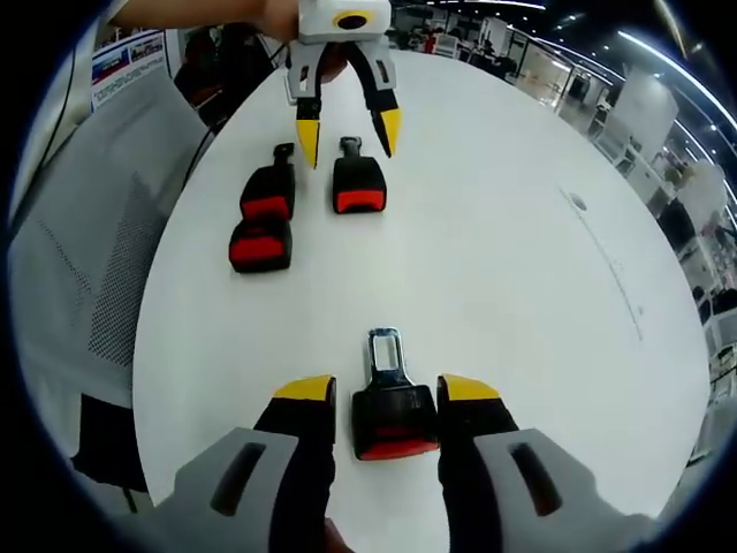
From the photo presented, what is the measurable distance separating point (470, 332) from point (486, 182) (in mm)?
237

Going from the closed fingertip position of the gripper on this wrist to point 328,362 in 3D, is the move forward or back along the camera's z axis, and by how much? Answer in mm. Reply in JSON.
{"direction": "forward", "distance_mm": 38}

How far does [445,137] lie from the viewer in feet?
1.219

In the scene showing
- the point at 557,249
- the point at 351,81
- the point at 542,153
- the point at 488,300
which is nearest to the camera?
the point at 488,300

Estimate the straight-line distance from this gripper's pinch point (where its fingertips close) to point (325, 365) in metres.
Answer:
0.053

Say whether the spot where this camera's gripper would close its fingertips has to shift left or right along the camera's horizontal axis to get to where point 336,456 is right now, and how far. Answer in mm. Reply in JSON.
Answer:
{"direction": "left", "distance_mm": 29}

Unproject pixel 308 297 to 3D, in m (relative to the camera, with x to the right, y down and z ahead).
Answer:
(-0.053, 0.017, 0.188)

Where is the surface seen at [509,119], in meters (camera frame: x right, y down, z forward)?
(0.352, -0.410, 0.472)

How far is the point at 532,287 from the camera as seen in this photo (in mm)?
217

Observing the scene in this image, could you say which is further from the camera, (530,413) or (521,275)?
(521,275)

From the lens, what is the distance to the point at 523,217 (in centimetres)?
28.0

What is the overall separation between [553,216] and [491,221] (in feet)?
0.477

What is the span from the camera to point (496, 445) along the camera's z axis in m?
0.054

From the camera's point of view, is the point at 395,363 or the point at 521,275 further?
the point at 521,275

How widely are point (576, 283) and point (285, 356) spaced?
1.070 ft

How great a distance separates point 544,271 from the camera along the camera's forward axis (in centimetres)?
23.2

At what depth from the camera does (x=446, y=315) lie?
19.2cm

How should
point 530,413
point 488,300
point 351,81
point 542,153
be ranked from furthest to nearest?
point 351,81, point 542,153, point 488,300, point 530,413

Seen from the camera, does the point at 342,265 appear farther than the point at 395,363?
Yes

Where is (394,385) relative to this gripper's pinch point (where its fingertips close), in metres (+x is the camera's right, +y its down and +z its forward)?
(0.008, 0.005, 0.014)

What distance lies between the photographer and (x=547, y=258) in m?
0.244

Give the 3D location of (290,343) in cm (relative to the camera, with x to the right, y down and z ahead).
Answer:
(-6.2, 5.0, 16.7)

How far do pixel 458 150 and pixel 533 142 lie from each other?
0.271 m

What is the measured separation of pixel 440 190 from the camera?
0.927ft

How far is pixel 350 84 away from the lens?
532 mm

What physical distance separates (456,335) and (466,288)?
48 mm

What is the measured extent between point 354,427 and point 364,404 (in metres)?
0.017
